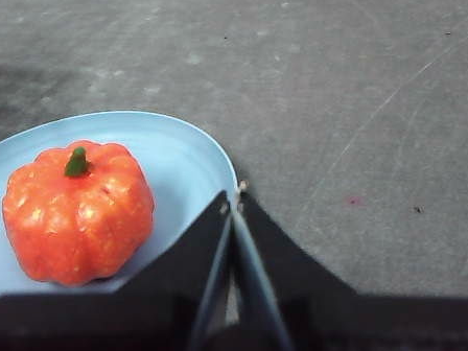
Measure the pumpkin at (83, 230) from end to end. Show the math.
Real size ≈ 7.5 cm
Endpoints: (61, 148), (97, 278)
Size in pixels = √((97 − 61)² + (278 − 148)²) = 135 px
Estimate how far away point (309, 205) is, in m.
0.292
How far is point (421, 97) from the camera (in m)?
0.374
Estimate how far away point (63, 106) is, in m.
0.421
